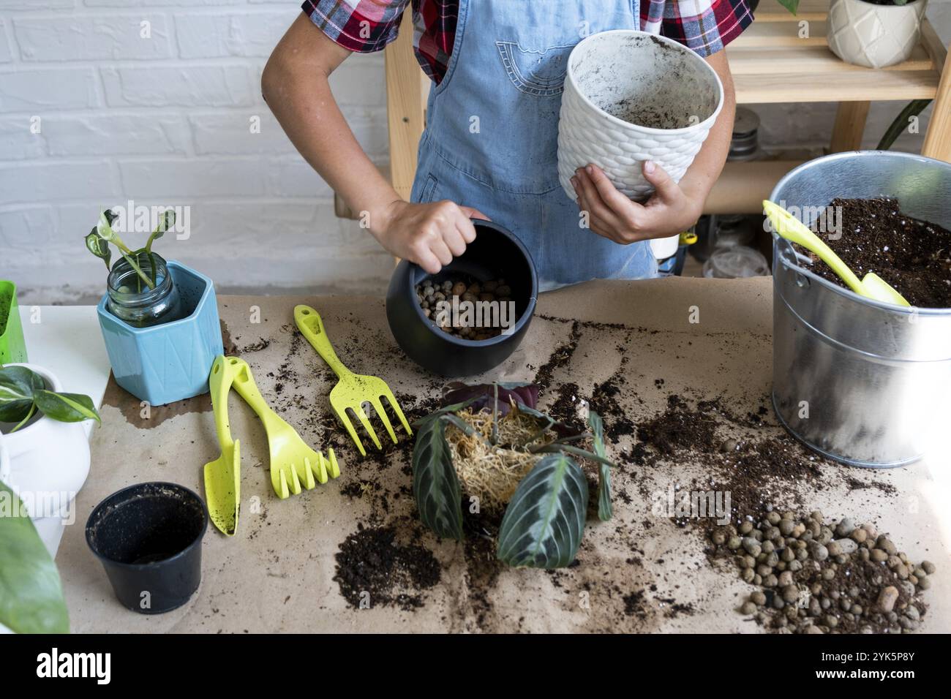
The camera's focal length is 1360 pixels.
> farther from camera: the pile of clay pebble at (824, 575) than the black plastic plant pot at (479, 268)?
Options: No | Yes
No
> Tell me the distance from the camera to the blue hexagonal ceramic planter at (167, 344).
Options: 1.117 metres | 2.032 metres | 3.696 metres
1.117 metres
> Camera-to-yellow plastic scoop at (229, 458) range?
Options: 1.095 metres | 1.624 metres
1.095 metres
